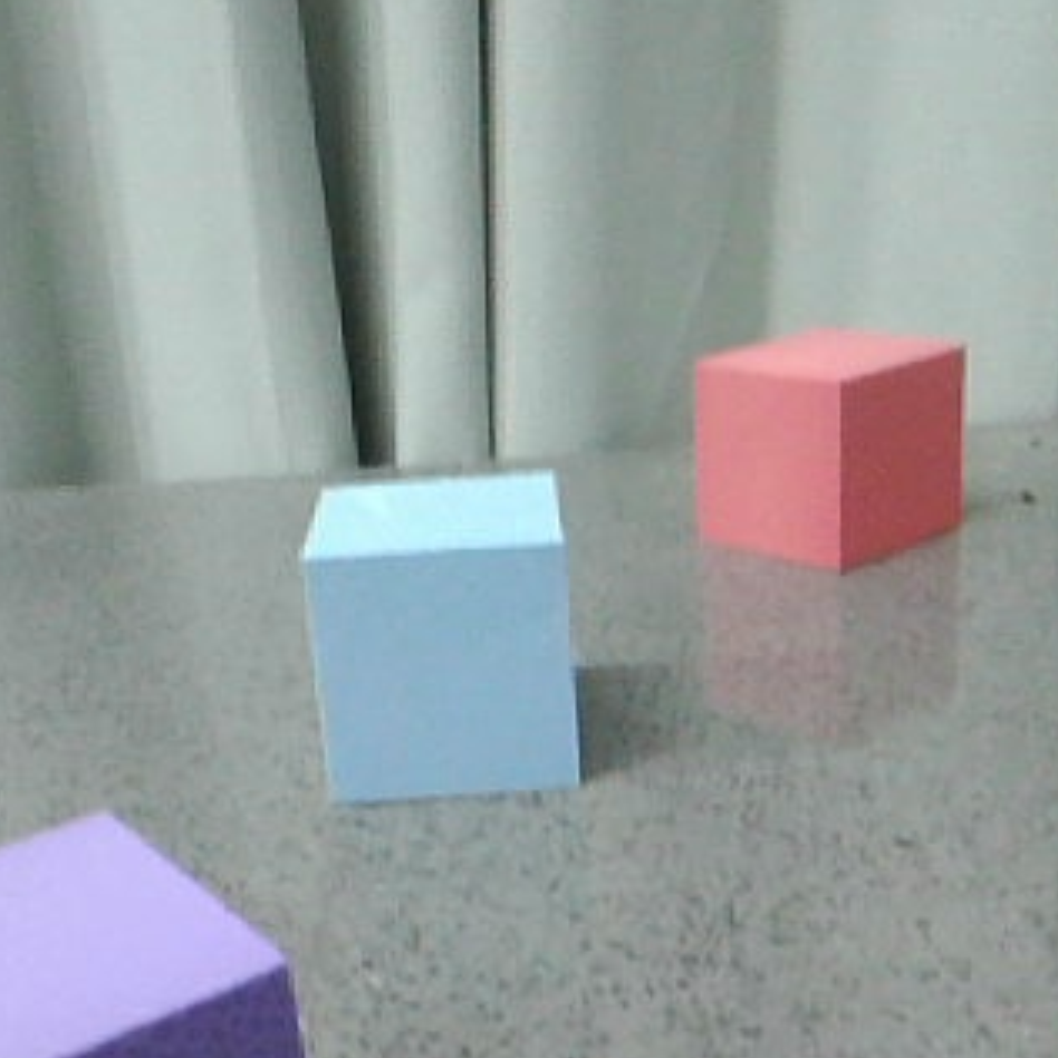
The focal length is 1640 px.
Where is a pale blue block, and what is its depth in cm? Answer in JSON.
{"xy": [436, 574], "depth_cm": 37.1}
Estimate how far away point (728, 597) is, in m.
0.505
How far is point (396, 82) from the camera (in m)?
0.635
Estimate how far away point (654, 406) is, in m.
0.701
